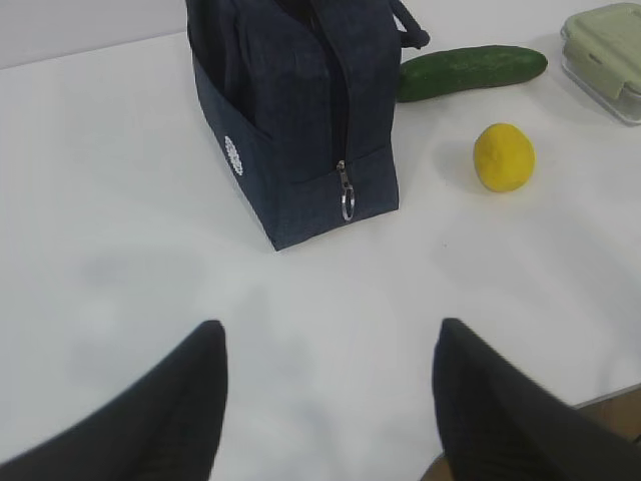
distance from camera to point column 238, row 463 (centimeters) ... 31.0
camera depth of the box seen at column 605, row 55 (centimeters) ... 49.5
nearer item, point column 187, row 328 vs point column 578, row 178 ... point column 187, row 328
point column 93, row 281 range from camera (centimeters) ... 39.5
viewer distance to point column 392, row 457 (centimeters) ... 31.1
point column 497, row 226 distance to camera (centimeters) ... 42.2
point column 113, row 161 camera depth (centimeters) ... 47.8
